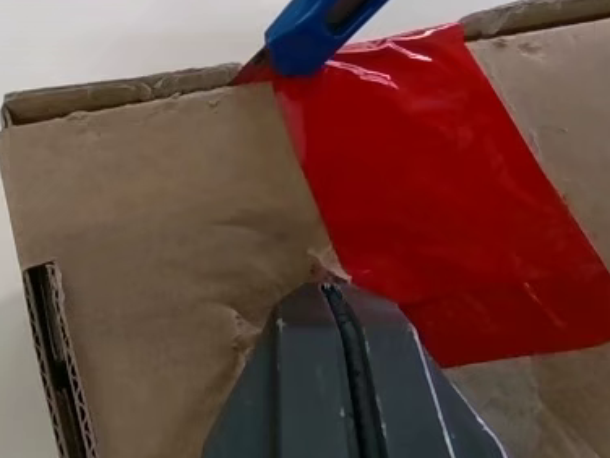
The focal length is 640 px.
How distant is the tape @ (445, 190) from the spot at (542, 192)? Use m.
The distance is about 0.020 meters.
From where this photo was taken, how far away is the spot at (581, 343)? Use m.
That's 0.111 meters.
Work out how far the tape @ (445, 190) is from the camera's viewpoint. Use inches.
It's roughly 4.8 inches from the lens.
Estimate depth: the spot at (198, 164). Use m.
0.116 meters, roughly.
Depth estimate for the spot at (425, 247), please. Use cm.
11.6 centimeters, roughly.
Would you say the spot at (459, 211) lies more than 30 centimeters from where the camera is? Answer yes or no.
No.
